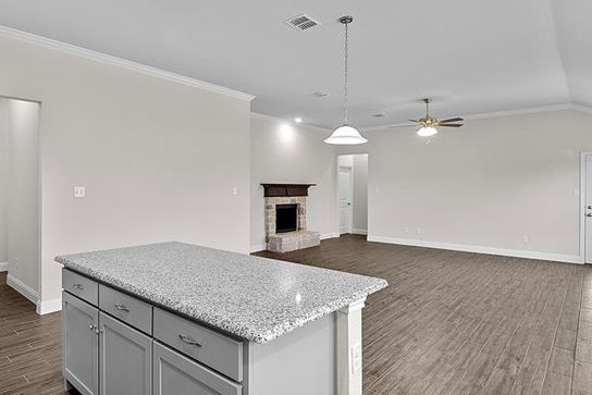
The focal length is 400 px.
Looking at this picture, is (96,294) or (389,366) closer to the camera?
(96,294)

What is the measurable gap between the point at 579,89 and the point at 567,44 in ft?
7.91

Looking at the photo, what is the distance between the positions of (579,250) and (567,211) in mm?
682

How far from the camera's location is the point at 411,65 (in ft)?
15.8

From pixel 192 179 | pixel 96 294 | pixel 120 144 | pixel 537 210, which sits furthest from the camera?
pixel 537 210

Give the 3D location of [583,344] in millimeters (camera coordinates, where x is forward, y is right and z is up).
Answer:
(3838, 2449, -1253)

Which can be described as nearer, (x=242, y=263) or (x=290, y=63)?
(x=242, y=263)

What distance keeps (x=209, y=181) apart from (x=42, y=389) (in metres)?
3.51

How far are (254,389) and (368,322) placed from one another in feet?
9.36

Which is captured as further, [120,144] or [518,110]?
[518,110]

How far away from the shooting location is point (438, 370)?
3188 millimetres

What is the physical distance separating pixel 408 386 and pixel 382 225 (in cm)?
692

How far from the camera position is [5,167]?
5637 mm

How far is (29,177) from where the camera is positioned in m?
4.26

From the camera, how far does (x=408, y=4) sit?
3.17 metres

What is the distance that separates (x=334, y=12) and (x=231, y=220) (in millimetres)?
3658

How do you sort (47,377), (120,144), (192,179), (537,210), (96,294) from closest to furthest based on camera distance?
1. (96,294)
2. (47,377)
3. (120,144)
4. (192,179)
5. (537,210)

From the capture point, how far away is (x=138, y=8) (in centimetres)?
308

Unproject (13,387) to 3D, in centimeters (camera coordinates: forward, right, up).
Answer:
(255, -188, -126)

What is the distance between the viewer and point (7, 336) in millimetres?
3340

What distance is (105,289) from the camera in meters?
2.11

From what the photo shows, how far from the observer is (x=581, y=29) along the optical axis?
3.55 metres

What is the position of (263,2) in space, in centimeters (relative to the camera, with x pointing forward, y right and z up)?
(305, -27, 153)
